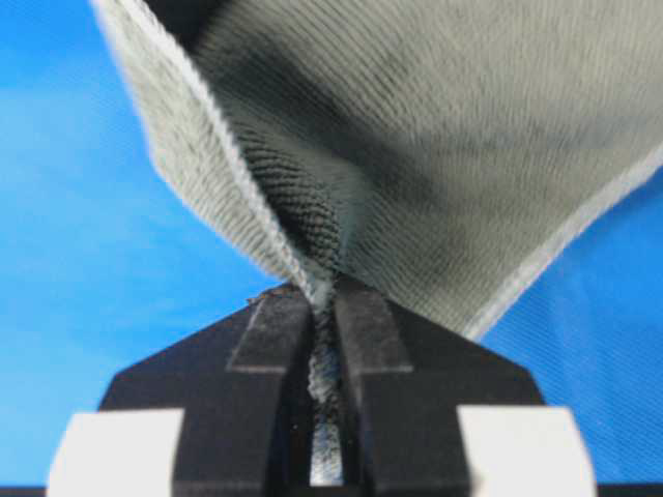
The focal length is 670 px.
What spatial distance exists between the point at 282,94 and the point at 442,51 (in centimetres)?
4.7

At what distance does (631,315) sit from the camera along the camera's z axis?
0.198 m

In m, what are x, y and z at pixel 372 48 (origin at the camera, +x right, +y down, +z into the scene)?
(0.013, -0.059, 0.189)

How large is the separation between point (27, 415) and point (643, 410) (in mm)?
211

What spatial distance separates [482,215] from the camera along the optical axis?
0.194 m

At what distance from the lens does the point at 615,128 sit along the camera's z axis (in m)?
0.193

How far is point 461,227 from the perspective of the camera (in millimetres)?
193

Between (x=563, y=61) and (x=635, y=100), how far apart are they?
0.93 inches

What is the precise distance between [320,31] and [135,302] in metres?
0.110

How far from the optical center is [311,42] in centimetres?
19.0

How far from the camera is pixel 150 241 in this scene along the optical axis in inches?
8.86

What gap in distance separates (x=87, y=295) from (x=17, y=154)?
5.3 centimetres

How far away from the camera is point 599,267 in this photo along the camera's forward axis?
0.651 ft

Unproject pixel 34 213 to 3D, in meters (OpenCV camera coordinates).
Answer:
(-0.101, -0.015, 0.232)

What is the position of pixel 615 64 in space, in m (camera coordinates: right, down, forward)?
(0.082, -0.055, 0.191)

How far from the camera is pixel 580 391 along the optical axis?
205mm

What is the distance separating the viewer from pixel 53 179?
22.8cm

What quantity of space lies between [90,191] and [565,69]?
0.505ft
